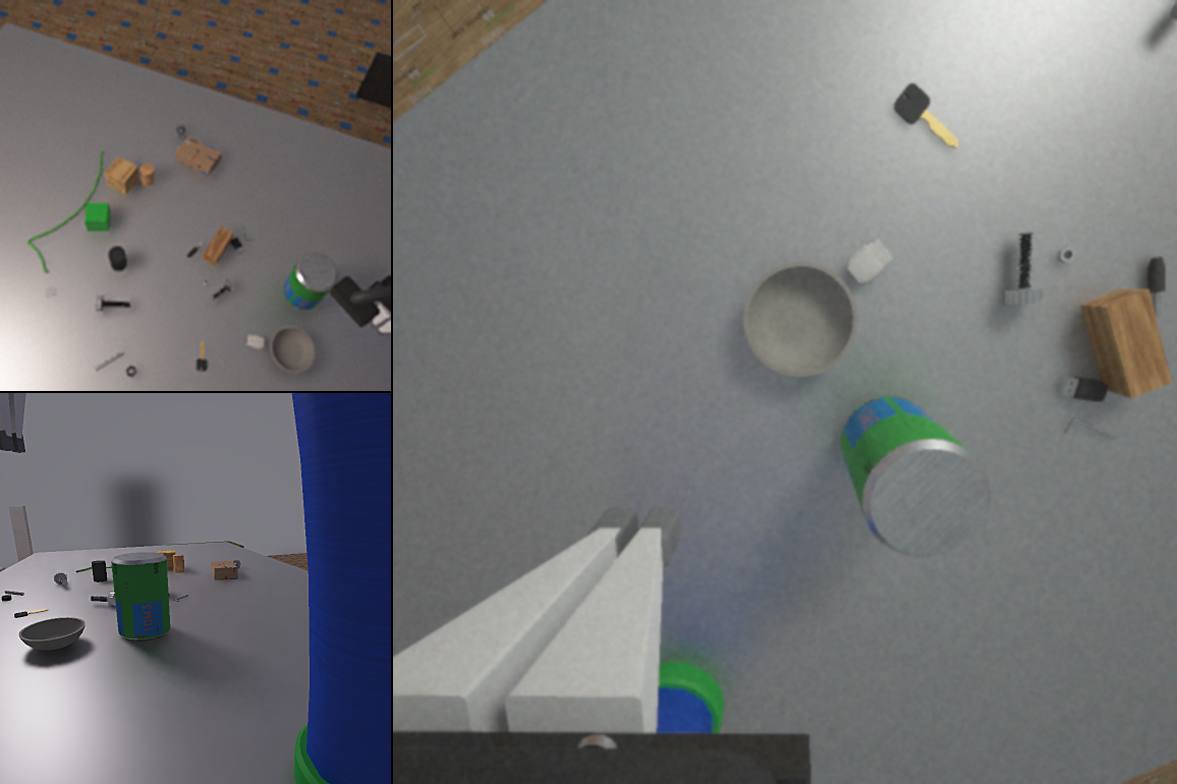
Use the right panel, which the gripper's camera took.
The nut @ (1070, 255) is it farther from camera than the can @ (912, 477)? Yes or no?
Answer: Yes.
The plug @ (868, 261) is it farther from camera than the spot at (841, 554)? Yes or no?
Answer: No.
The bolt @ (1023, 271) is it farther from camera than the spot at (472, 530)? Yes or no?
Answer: No.
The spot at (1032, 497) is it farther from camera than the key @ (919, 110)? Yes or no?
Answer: Yes.
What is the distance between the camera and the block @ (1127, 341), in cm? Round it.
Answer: 32 centimeters.
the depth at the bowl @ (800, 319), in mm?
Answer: 343 millimeters.
